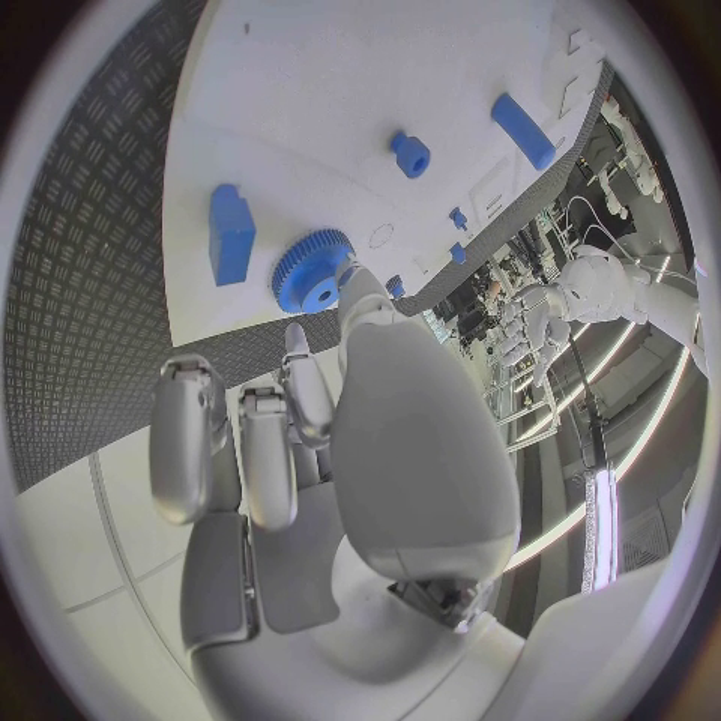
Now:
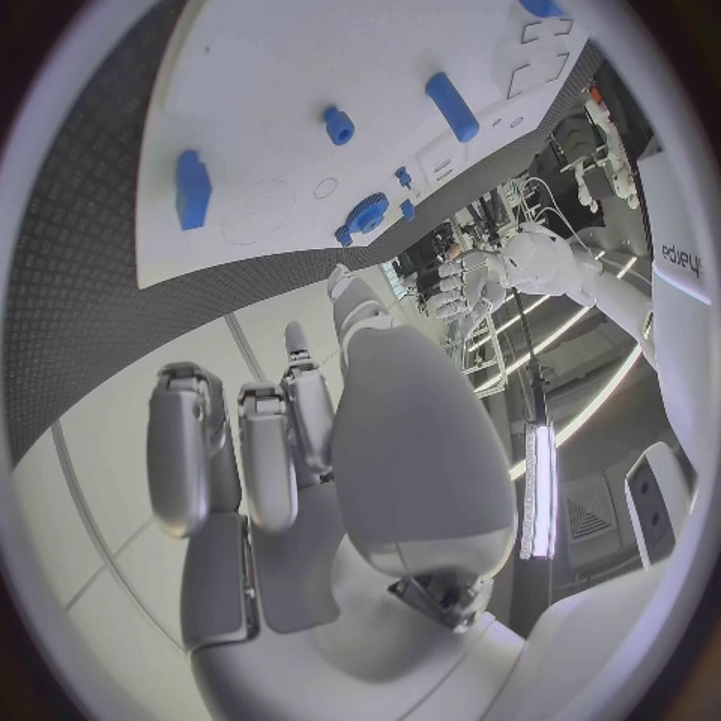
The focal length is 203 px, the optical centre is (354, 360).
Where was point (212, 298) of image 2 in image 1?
[256, 355]
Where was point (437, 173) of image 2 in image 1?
[489, 210]
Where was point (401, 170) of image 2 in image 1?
[455, 211]
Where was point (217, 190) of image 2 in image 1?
[260, 234]
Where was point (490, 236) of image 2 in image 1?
[533, 269]
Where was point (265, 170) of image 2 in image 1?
[317, 213]
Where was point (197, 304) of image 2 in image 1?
[240, 361]
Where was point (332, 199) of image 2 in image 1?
[387, 247]
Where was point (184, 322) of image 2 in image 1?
[225, 378]
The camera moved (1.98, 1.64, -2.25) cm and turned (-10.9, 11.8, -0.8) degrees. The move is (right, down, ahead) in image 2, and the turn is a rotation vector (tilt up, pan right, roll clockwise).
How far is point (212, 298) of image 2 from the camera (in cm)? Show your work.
Match in image 1: (256, 355)
Lens distortion: too large to triangulate
Depth by eye ≈ 20.6 cm
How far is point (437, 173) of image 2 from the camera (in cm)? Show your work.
Match in image 1: (489, 210)
Lens distortion: too large to triangulate
Depth by eye ≈ 22.6 cm
